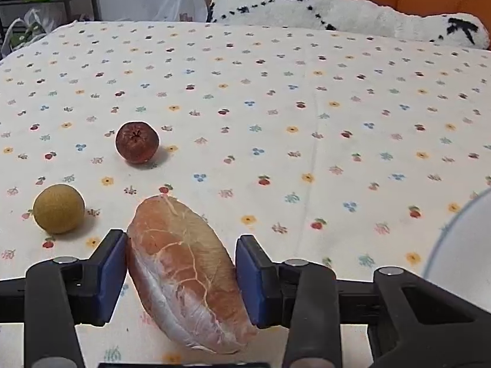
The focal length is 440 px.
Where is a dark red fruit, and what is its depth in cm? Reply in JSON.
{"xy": [136, 142], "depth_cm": 26.5}
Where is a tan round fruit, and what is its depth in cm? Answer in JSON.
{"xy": [58, 209], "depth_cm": 22.0}
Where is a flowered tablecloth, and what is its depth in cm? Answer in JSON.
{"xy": [289, 100], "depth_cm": 32.0}
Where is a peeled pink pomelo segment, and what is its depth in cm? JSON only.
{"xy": [188, 271], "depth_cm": 11.8}
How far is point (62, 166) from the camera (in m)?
0.279
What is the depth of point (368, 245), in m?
0.202
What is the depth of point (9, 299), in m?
0.087
